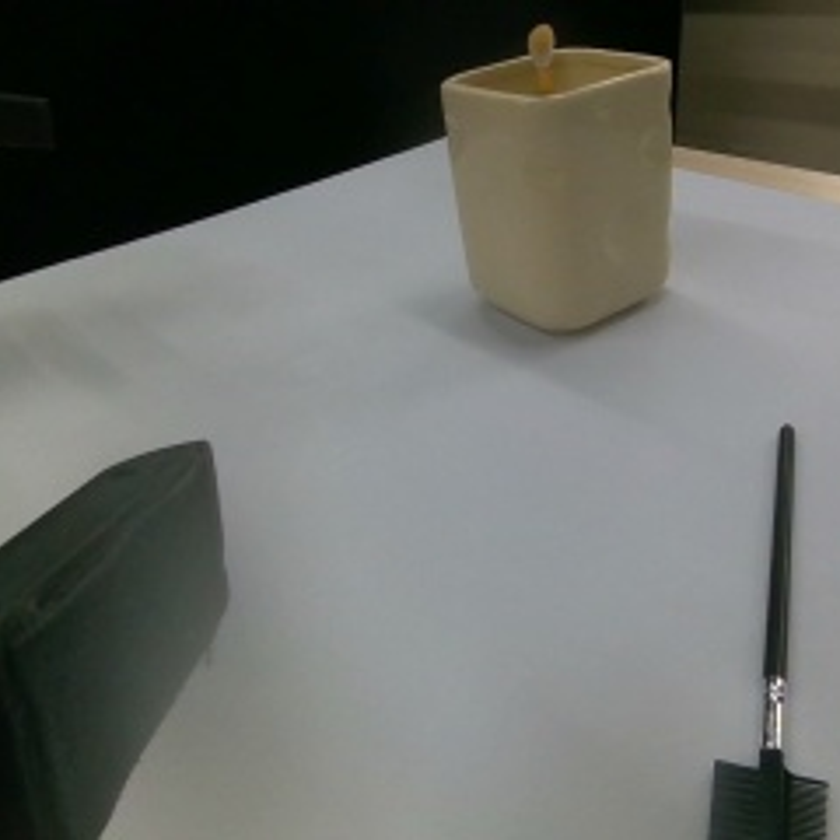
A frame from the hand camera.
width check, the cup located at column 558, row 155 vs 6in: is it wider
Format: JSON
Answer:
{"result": false}
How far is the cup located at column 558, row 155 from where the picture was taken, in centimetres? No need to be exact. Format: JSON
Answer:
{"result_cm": 31}
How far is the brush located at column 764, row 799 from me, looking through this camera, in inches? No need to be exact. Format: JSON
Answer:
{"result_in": 7}
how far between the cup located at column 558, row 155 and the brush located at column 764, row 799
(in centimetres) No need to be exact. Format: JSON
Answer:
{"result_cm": 24}
